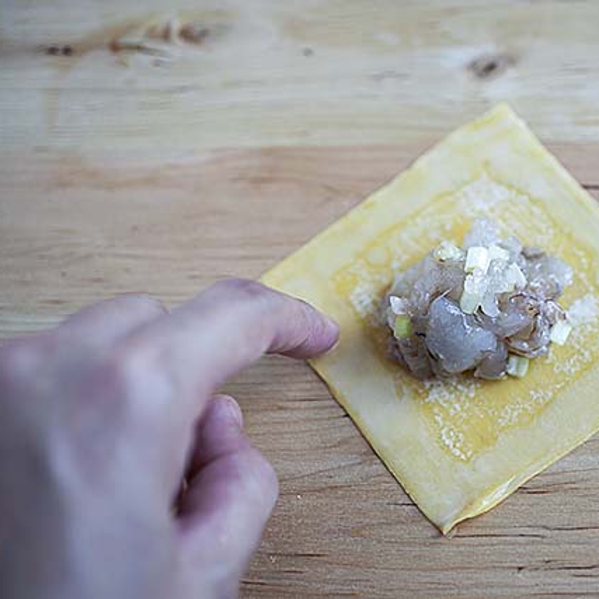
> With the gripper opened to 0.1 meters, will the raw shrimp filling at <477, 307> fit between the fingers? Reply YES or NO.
YES
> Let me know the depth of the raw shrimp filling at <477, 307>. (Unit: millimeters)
297 millimeters
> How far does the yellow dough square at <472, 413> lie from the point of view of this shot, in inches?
12.2 inches
